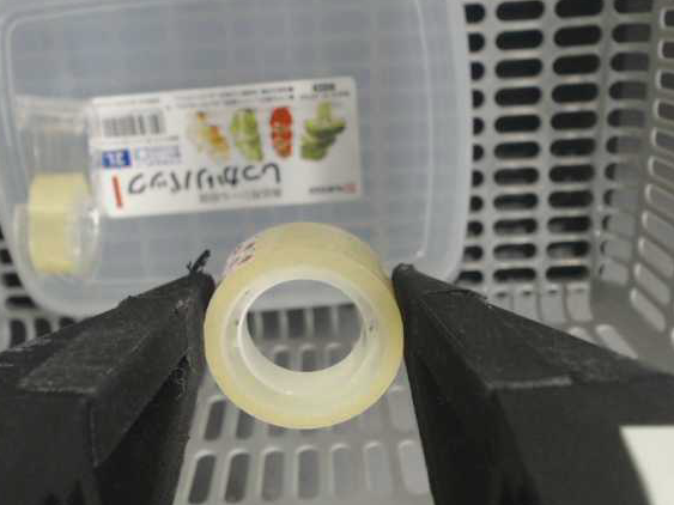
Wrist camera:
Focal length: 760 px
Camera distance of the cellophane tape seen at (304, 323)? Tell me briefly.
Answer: Close to 403 mm.
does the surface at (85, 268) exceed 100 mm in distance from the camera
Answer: yes
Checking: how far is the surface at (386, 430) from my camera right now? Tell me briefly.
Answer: 342 mm or so.
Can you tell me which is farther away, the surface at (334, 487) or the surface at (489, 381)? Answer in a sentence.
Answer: The surface at (334, 487) lies farther out.
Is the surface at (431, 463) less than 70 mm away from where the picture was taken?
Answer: no
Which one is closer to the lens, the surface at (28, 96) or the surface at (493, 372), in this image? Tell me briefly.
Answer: The surface at (493, 372), I think.
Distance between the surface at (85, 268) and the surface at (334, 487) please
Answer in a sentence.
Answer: That's roughly 142 mm.
